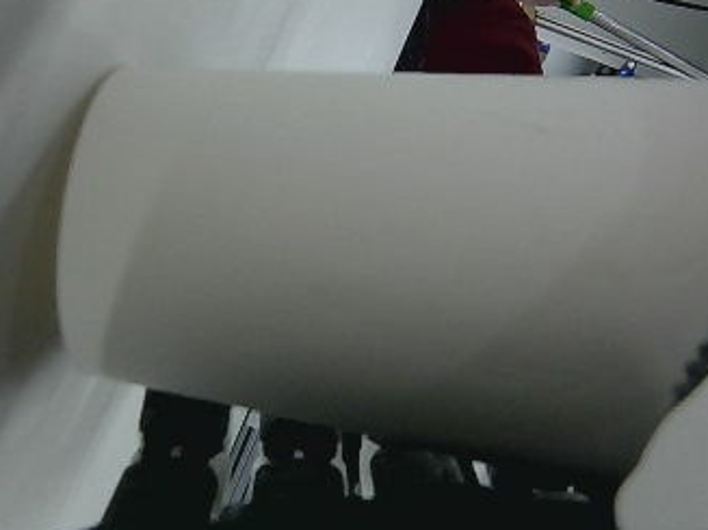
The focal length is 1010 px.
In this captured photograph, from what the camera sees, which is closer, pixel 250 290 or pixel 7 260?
pixel 250 290

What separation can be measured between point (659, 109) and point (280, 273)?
0.050 metres

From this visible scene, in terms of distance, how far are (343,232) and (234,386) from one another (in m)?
0.028

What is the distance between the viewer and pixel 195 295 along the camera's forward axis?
128 mm

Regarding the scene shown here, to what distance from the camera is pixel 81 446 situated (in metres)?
0.242

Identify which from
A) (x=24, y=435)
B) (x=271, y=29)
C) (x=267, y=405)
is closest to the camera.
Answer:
(x=267, y=405)

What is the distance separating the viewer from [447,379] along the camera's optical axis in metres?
0.123

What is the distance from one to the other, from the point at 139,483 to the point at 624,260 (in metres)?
0.069

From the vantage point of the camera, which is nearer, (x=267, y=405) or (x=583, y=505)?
(x=583, y=505)

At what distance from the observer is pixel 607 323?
0.116 m

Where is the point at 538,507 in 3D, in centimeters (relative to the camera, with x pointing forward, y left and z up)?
(10.6, -1.9, -2.5)

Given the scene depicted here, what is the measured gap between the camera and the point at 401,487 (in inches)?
4.89

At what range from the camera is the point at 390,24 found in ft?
1.774

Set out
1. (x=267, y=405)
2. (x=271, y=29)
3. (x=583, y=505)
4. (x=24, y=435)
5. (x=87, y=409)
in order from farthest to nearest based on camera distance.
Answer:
1. (x=271, y=29)
2. (x=87, y=409)
3. (x=24, y=435)
4. (x=267, y=405)
5. (x=583, y=505)

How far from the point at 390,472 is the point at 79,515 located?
167 mm

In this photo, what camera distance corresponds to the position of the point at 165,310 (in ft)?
0.426

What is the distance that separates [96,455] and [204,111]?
0.502ft

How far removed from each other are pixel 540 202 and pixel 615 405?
2.6 centimetres

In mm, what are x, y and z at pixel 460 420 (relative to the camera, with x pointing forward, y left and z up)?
(127, -13, -19)

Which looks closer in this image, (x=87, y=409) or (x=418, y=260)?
(x=418, y=260)

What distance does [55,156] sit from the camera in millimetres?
155

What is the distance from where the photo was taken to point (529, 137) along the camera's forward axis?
0.122 m

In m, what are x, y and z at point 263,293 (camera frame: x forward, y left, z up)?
(0.125, 0.011, -0.003)
